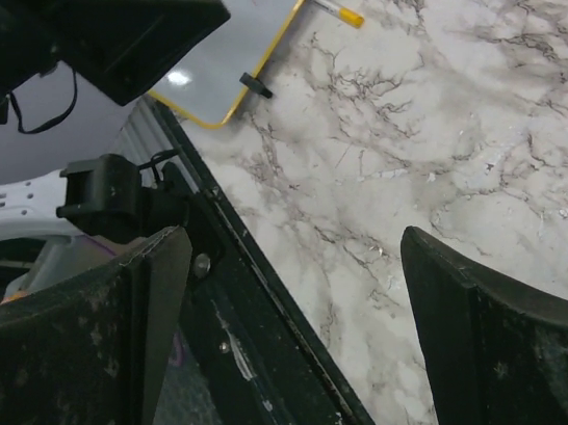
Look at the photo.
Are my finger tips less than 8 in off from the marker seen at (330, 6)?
No
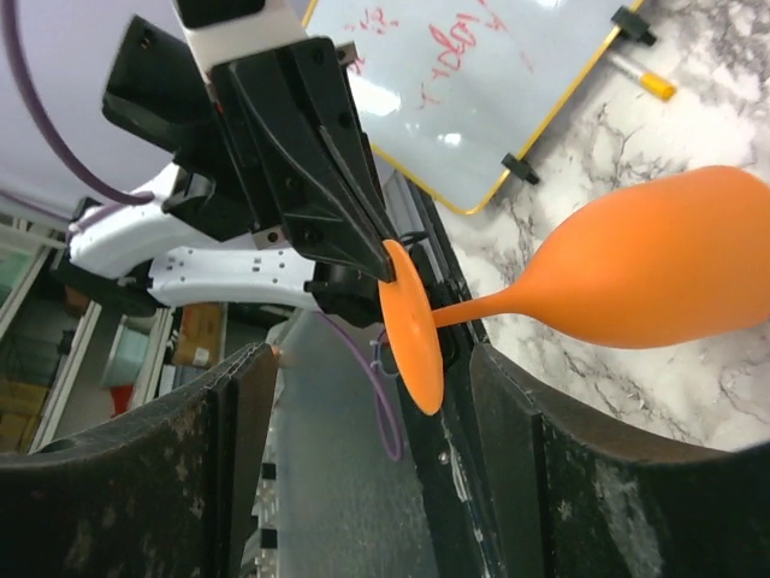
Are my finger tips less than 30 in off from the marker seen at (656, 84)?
Yes
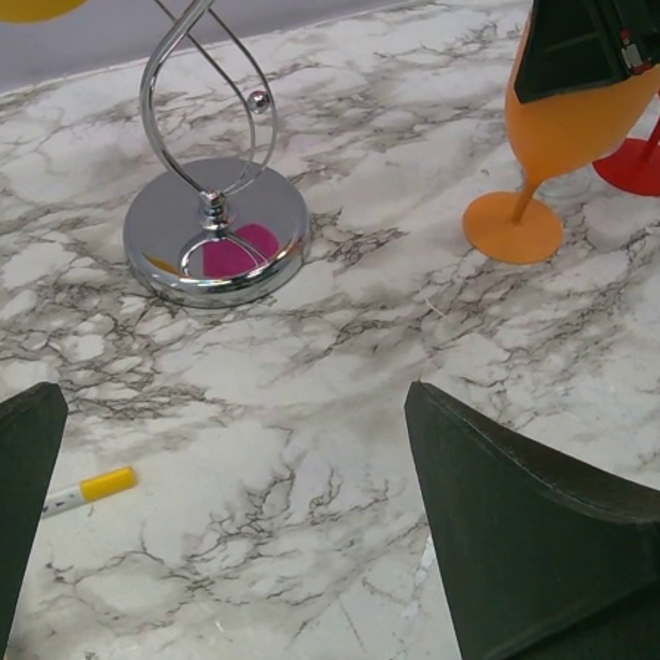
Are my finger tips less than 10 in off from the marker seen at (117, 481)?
Yes
